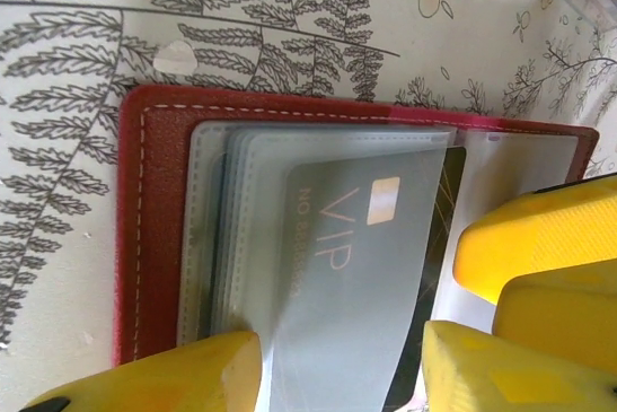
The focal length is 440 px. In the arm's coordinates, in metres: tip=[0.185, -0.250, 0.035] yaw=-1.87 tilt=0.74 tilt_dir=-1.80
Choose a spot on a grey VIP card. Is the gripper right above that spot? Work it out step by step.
Grey VIP card: at (349, 252)
Spot straight below the gripper: (296, 313)
Gap right in the picture ≈ 0.017 m
Gap up in the picture ≈ 0.010 m
Picture right, in the arm's axes = (cos(yaw), sin(yaw)) = (cos(-1.87), sin(-1.87)) = (-0.295, -0.956)
Picture up, in the arm's axes = (-sin(yaw), cos(yaw)) = (0.956, -0.295)
Move = gap right * picture right + gap up * picture up = 0.017 * (-0.295, -0.956) + 0.010 * (0.956, -0.295) = (0.005, -0.019) m
Target = tip + move = (0.185, -0.250) + (0.005, -0.019) = (0.190, -0.269) m
Distance to move = sqrt(0.005^2 + (-0.019)^2) = 0.01965 m
Lined up (within 0.02 m)? 0.01965 < 0.02, so yes
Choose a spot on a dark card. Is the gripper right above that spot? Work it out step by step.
Dark card: at (447, 184)
Spot straight below the gripper: (296, 313)
Gap right in the picture ≈ 0.060 m
Gap up in the picture ≈ 0.015 m
Picture right, in the arm's axes = (cos(yaw), sin(yaw)) = (cos(-1.87), sin(-1.87)) = (-0.295, -0.956)
Picture up, in the arm's axes = (-sin(yaw), cos(yaw)) = (0.956, -0.295)
Move = gap right * picture right + gap up * picture up = 0.060 * (-0.295, -0.956) + 0.015 * (0.956, -0.295) = (-0.003, -0.062) m
Target = tip + move = (0.185, -0.250) + (-0.003, -0.062) = (0.182, -0.312) m
Distance to move = sqrt((-0.003)^2 + (-0.062)^2) = 0.062 m
Lined up (within 0.02 m)? 0.062 >= 0.02, so no
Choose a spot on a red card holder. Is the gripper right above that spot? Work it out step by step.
Red card holder: at (156, 219)
Spot straight below the gripper: (296, 313)
Gap right in the picture ≈ -0.026 m
Gap up in the picture ≈ 0.033 m
Picture right, in the arm's axes = (cos(yaw), sin(yaw)) = (cos(-1.87), sin(-1.87)) = (-0.295, -0.956)
Picture up, in the arm's axes = (-sin(yaw), cos(yaw)) = (0.956, -0.295)
Move = gap right * picture right + gap up * picture up = -0.026 * (-0.295, -0.956) + 0.033 * (0.956, -0.295) = (0.039, 0.015) m
Target = tip + move = (0.185, -0.250) + (0.039, 0.015) = (0.224, -0.235) m
Distance to move = sqrt(0.039^2 + 0.015^2) = 0.042 m
Lined up (within 0.02 m)? 0.042 >= 0.02, so no
